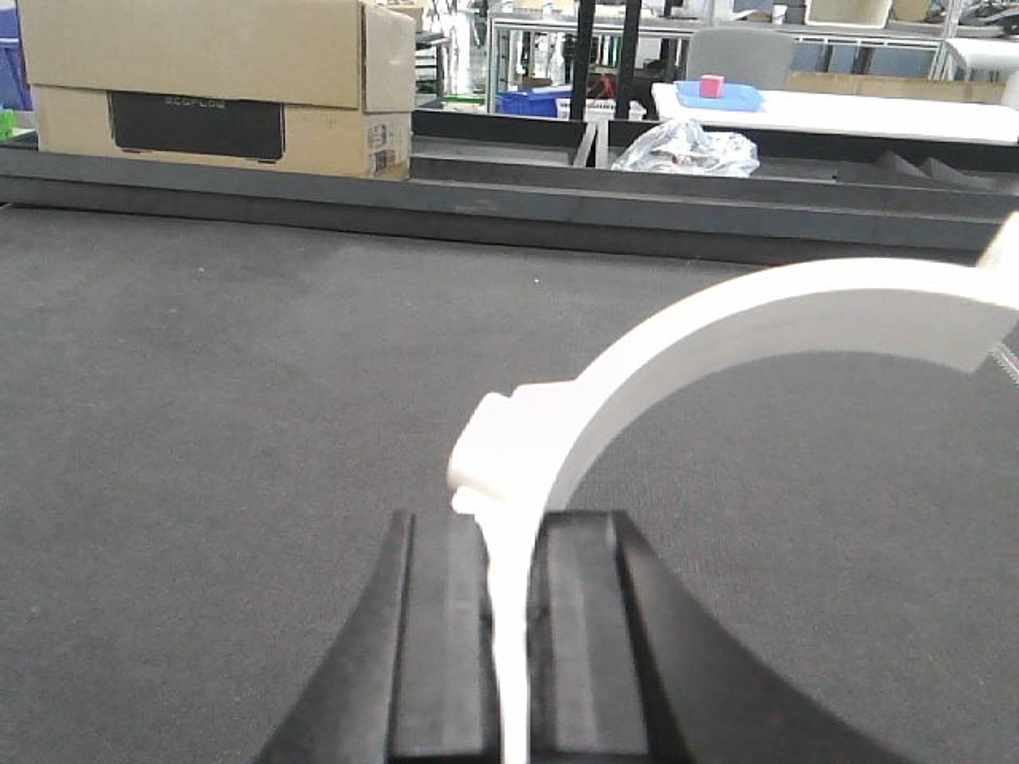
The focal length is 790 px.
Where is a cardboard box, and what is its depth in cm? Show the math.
Pixel: (295, 86)
Opposite edges: (34, 88), (413, 88)
Size in pixels = 413 − 34 = 379 px
True size ≈ 50.9 cm
Distance from the camera = focal length × true size ÷ size in pixels = 790 × 50.9 ÷ 379 = 106.1 cm
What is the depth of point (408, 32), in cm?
114.1
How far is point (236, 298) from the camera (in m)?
0.885
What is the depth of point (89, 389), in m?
0.705
